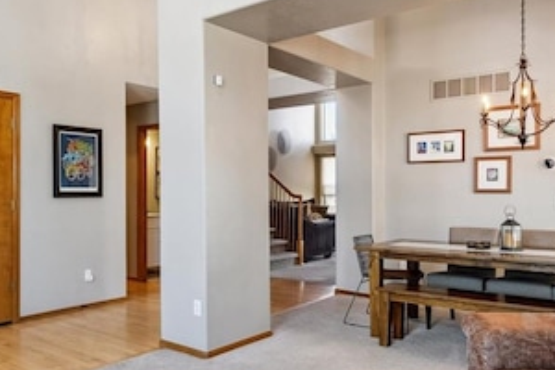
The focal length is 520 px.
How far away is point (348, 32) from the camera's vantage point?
617cm

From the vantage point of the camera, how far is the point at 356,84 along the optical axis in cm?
650

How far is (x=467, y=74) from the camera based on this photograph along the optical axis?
6.24m

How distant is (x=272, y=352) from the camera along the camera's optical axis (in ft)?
13.1

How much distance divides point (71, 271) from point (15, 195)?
1.00 metres

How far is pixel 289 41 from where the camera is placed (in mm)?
4876

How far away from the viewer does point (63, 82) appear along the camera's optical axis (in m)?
5.18

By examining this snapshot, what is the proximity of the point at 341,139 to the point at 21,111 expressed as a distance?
376cm

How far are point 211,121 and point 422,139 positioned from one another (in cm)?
338

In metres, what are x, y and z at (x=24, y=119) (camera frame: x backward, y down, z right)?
(-4.82, -0.63, -2.45)

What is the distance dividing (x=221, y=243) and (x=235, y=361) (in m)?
0.88

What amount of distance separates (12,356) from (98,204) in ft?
6.90

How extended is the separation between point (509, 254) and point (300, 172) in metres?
9.08

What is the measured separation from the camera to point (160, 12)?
4161 mm

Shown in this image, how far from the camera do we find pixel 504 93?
19.7 feet

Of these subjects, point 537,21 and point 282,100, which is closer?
point 537,21

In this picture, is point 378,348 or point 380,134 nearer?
point 378,348

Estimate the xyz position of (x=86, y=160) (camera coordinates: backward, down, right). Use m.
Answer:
(-5.38, -0.26, -2.06)

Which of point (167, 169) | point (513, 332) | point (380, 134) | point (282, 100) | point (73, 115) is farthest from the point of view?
point (282, 100)

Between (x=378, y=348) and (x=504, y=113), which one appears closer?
(x=378, y=348)

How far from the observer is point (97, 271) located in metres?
5.49

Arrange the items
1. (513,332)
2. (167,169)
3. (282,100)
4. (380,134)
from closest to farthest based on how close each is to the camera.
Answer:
(513,332) < (167,169) < (380,134) < (282,100)

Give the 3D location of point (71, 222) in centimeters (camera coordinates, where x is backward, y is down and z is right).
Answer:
(-524, 40, -218)
